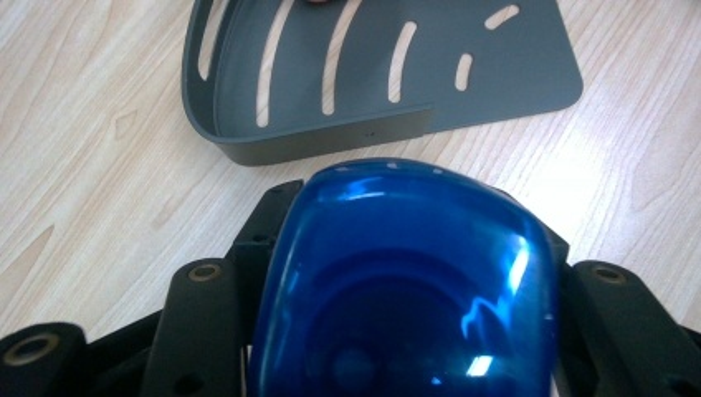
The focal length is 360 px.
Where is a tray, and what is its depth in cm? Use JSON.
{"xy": [359, 100], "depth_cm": 21.7}
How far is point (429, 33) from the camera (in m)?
0.223
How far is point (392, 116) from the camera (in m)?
0.175
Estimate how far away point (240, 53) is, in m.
0.225
